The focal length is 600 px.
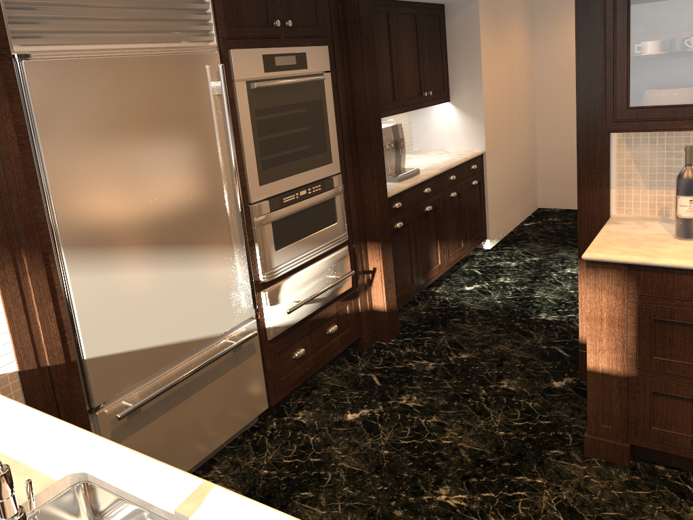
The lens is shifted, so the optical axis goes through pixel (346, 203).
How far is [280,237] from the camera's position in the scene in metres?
2.96

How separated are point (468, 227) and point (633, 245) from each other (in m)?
2.64

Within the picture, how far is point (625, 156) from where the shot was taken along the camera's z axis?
2.77 meters

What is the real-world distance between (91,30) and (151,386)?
137 cm

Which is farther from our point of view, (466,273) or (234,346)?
(466,273)

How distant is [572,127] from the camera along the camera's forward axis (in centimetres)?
626

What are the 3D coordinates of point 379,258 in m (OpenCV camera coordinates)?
(0.21, 0.34, 3.66)

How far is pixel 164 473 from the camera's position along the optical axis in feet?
4.15

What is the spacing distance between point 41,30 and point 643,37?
221 centimetres

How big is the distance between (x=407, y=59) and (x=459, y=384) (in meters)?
2.51

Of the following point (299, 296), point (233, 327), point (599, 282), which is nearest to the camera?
point (599, 282)

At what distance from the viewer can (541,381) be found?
3162 millimetres

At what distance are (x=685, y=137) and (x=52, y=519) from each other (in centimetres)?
268

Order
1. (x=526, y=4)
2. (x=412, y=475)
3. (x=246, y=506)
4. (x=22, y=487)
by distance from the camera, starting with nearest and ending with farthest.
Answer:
1. (x=246, y=506)
2. (x=22, y=487)
3. (x=412, y=475)
4. (x=526, y=4)

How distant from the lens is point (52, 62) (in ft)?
6.47

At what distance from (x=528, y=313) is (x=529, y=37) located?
3.30 meters

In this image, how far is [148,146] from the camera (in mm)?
2306

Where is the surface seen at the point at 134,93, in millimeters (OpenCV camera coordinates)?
(-797, -412, 2243)

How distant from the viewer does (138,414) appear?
2.32 metres

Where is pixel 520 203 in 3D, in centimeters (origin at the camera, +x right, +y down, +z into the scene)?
(178, 0, 611)

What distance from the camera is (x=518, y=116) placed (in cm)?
592

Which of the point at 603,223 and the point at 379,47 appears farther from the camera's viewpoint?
the point at 379,47

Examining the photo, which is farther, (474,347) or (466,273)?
(466,273)
